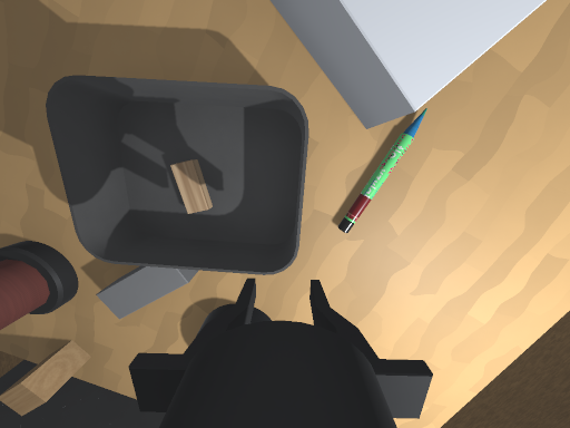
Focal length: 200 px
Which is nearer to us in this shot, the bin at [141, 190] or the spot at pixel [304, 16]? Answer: spot at pixel [304, 16]
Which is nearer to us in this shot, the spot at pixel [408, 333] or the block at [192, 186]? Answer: block at [192, 186]
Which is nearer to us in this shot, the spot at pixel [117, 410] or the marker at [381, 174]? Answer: marker at [381, 174]
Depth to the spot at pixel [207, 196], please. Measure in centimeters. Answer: 20.4
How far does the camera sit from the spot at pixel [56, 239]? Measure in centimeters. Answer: 23.4
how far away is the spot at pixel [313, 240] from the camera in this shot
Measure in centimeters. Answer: 22.1
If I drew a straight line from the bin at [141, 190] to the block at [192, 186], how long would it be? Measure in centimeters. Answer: 6.3
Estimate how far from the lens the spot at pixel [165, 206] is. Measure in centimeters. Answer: 21.4
